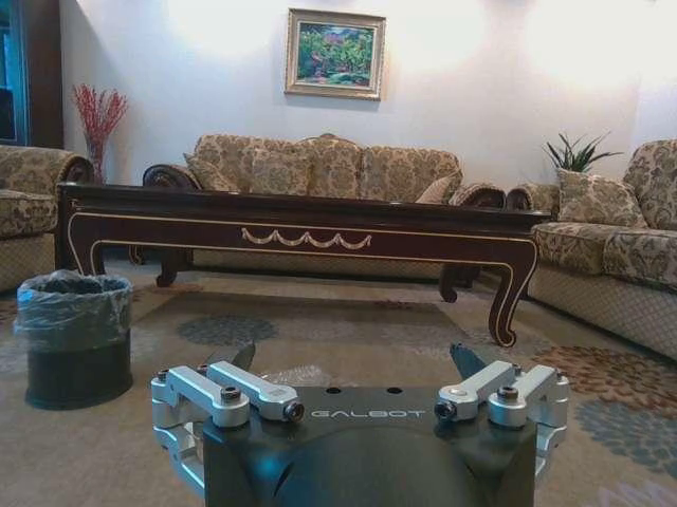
The spot at pixel [30, 164] sits 199 cm from the camera.
In the comparison between the spot at pixel [654, 200] and the spot at pixel [542, 163], the closer to the camera is the spot at pixel [654, 200].
Between the spot at pixel [361, 282] and the spot at pixel [572, 69], the more distant from the lens is the spot at pixel [572, 69].
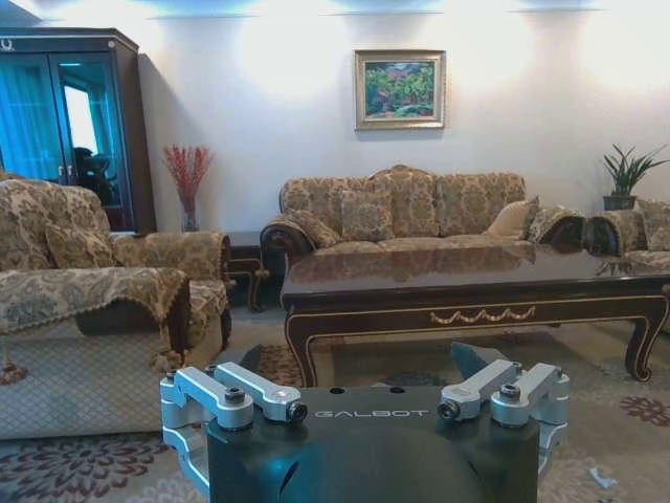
The spot at pixel [371, 240] sits 328 cm from the camera.
In the comparison between the spot at pixel [178, 230] and the spot at pixel [285, 374], the closer to the camera is the spot at pixel [285, 374].
